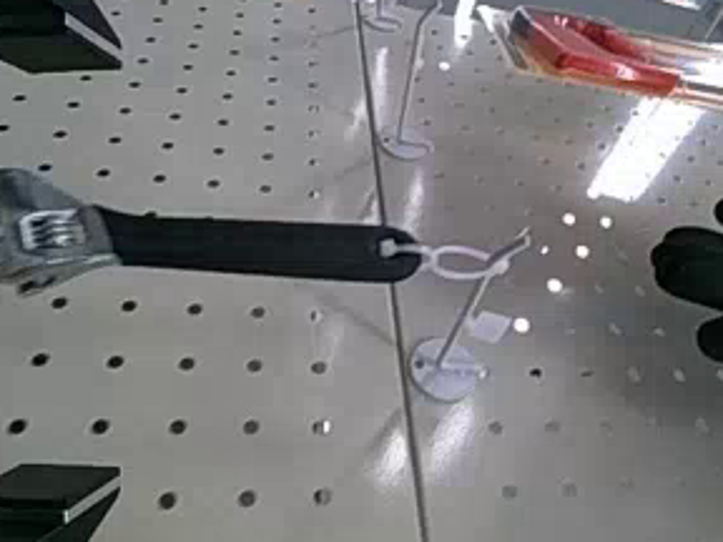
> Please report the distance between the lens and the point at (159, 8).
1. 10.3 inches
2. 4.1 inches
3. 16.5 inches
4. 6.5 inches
3.
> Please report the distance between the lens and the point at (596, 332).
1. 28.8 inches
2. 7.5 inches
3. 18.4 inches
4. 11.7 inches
4.
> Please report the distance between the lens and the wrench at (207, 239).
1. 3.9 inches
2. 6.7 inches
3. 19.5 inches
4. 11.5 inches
2.
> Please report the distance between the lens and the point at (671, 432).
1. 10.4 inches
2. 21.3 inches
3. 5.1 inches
1.
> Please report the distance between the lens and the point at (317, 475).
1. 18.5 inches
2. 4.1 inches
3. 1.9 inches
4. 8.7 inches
4.
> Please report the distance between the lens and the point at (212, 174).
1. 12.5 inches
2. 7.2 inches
1.
